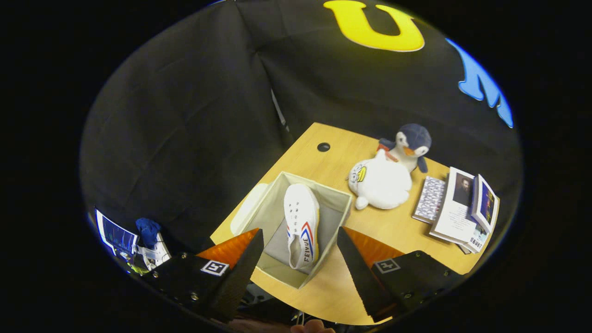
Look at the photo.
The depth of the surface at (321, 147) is 64cm.
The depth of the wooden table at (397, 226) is 35cm.
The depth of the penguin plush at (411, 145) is 31cm.
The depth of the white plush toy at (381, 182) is 35cm.
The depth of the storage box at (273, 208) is 39cm.
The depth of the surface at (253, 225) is 32cm.
